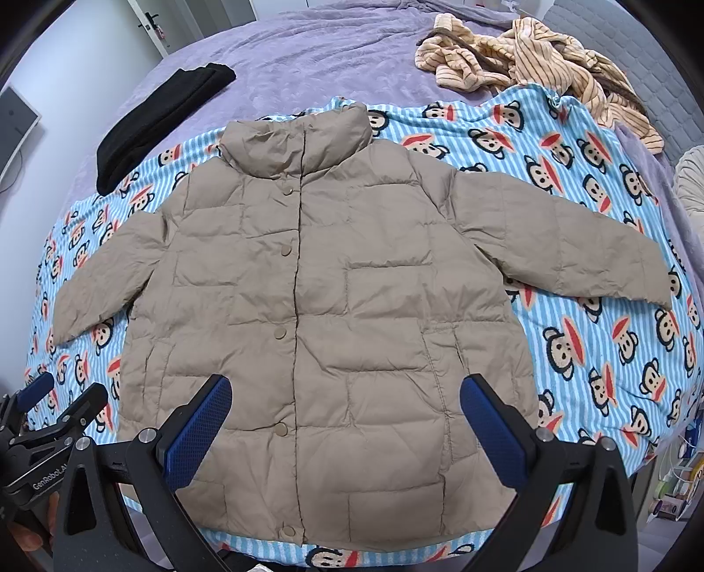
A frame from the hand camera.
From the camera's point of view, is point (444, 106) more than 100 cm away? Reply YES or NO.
NO
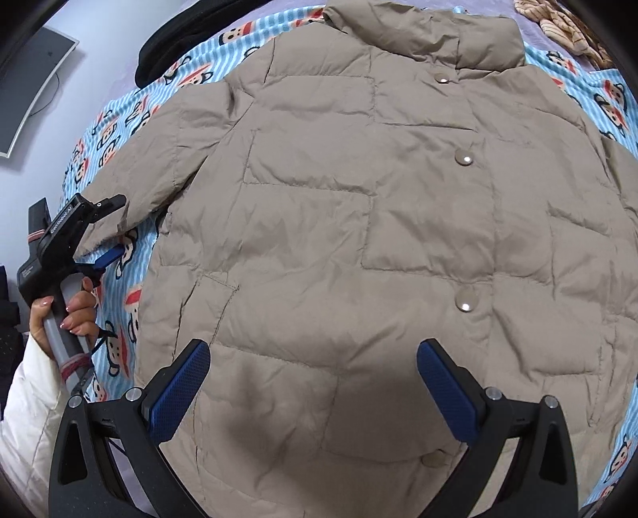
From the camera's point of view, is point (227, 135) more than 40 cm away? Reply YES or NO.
NO
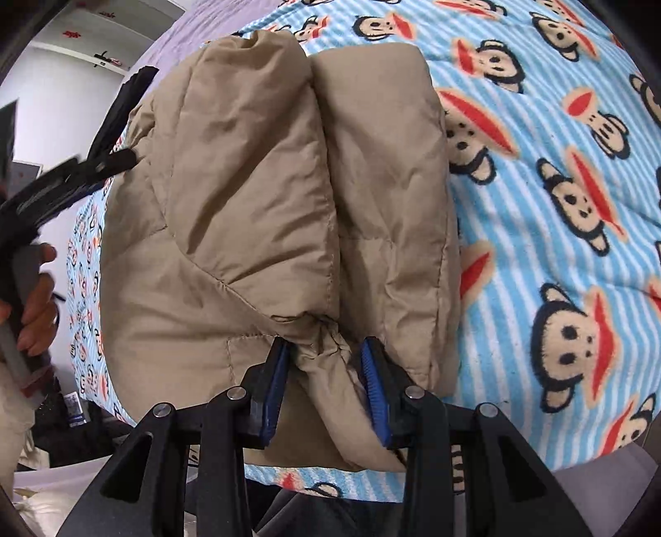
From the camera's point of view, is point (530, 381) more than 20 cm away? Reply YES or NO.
NO
